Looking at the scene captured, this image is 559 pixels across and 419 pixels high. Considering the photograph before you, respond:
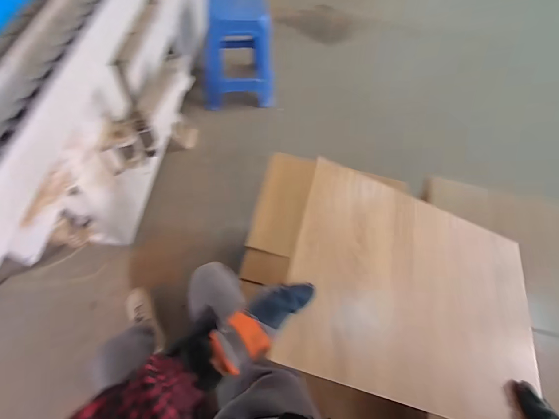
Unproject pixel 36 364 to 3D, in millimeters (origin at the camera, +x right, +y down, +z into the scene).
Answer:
(-938, 600, 1046)

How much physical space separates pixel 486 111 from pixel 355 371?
94.8 centimetres

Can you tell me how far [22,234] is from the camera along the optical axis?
1.962ft

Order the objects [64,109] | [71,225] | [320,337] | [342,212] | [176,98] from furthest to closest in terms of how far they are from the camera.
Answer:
[176,98], [71,225], [64,109], [342,212], [320,337]

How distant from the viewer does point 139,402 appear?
11.50 inches

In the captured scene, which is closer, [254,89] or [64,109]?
[64,109]

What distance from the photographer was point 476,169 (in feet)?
3.12

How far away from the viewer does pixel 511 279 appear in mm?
528

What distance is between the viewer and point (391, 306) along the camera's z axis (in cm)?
43.3

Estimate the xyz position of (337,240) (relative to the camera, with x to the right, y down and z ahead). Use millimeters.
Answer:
(87, 48, 440)

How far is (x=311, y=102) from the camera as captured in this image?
1605mm

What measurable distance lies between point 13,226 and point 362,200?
57.7cm

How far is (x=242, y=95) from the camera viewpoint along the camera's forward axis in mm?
1631

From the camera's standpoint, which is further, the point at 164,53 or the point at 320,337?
the point at 164,53

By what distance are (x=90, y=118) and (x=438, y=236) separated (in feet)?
2.80

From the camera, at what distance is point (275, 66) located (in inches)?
67.07

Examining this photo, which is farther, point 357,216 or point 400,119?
point 400,119

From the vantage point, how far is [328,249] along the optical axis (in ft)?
1.41

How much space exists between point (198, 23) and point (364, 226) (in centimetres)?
146.7

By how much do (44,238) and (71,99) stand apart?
34.1cm

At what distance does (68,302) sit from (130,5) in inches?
43.50

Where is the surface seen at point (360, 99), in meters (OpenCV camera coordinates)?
(0.388, -0.528, 1.431)

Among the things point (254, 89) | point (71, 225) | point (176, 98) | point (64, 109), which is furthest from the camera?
point (254, 89)
